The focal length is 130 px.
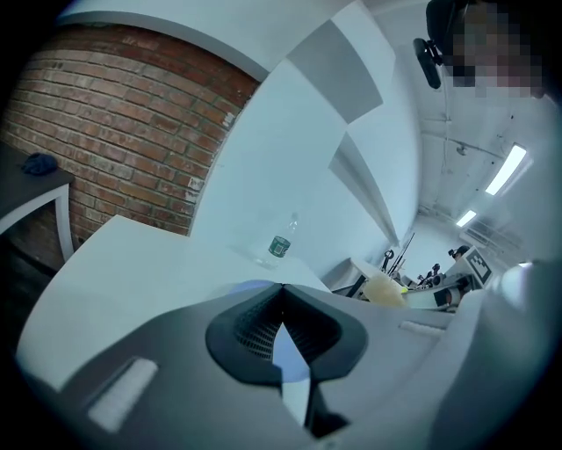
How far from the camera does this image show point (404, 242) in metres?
3.124

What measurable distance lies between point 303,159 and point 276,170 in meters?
0.127

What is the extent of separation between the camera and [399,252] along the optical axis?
3.029 m

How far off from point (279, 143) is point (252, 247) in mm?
412

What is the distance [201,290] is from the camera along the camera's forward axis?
0.832 ft

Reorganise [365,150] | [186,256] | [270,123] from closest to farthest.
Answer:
1. [186,256]
2. [270,123]
3. [365,150]

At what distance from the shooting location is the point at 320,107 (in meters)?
0.430

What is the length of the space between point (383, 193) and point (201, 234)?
149.1 centimetres

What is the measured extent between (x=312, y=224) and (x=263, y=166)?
0.657 m

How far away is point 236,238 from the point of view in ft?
1.598

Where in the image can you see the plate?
(255, 286)

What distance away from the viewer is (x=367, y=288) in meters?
0.155

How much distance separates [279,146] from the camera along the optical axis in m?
0.428

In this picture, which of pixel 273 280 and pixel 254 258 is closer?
pixel 273 280

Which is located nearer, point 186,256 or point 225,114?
point 186,256

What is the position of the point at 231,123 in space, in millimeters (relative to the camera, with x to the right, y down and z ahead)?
(-217, -422, 471)

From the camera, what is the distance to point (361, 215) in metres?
1.356

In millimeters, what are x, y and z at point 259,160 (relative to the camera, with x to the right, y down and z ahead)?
(-75, -206, 416)
